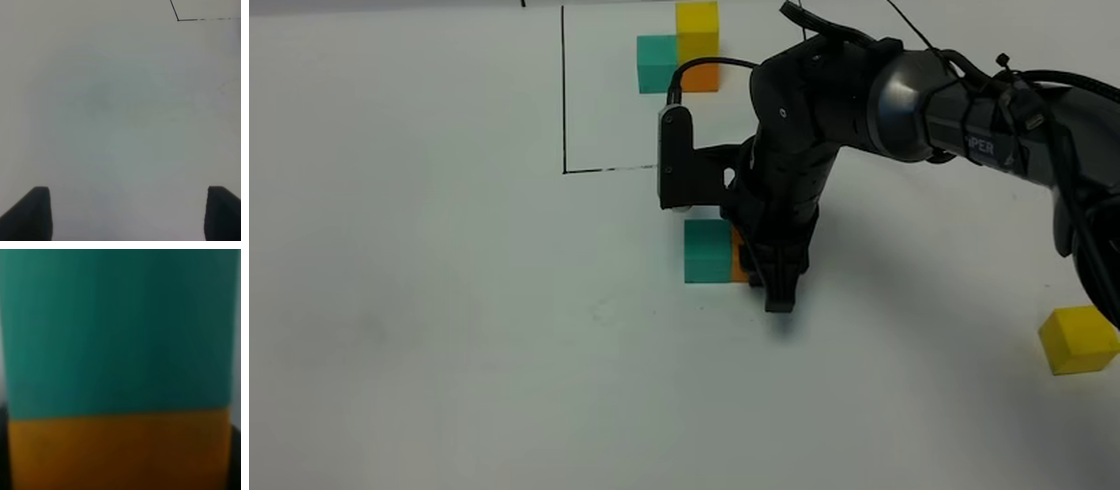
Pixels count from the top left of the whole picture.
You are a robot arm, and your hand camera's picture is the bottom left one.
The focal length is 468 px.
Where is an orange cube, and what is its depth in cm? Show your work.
Pixel: (119, 456)
Endpoints: (10, 465), (229, 452)
Size in the image = sqrt((229 - 10)^2 + (465 - 452)^2) = 219 px
Physical size ≈ 4.7 cm
Distance = focal length * physical size / size in the image = 468 * 4.7 / 219 = 10.0 cm
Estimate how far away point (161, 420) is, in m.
0.095
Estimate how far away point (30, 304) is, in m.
0.087
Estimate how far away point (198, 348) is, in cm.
9.5
